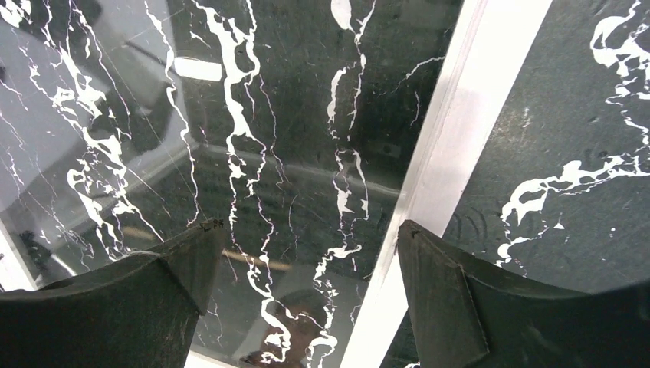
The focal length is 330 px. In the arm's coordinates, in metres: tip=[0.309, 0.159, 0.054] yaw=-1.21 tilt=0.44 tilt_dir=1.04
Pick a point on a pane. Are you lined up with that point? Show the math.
Pane: pixel (195, 110)
Going straight down, the gripper lands at: (331, 182)
Gap right in the picture ≈ -0.077 m
Gap up in the picture ≈ 0.034 m
Picture right, in the arm's axes = (cos(yaw), sin(yaw)) = (cos(-1.21), sin(-1.21)) = (0.353, -0.936)
Picture up, in the arm's axes = (-sin(yaw), cos(yaw)) = (0.936, 0.353)
Move = gap right × picture right + gap up × picture up = -0.077 × (0.353, -0.936) + 0.034 × (0.936, 0.353) = (0.005, 0.084) m
New position = tip + move = (0.309, 0.159) + (0.005, 0.084) = (0.314, 0.243) m
Length of the move = √(0.005² + 0.084²) = 0.084 m
Lined up (within 0.02 m)? 0.084 ≥ 0.02, so no
